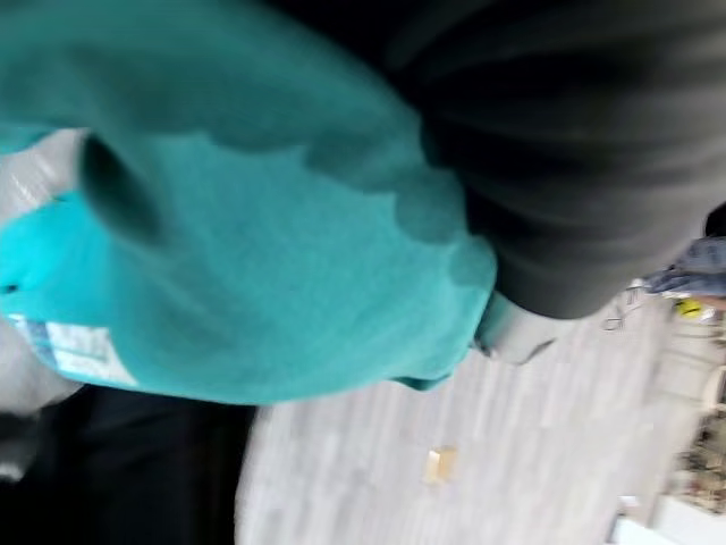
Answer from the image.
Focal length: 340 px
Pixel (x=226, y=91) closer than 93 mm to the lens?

Yep

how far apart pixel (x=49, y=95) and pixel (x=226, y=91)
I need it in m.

0.029 m

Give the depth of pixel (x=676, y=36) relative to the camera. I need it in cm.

4.0 cm

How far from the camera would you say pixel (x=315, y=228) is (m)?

0.061 m

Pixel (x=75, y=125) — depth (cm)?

5.8 cm

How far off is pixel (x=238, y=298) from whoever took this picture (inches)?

2.6 in

